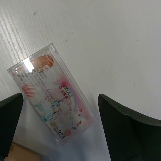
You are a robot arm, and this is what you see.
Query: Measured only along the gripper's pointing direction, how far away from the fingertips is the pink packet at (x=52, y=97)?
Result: It's 6 mm.
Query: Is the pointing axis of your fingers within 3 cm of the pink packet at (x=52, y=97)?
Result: Yes.
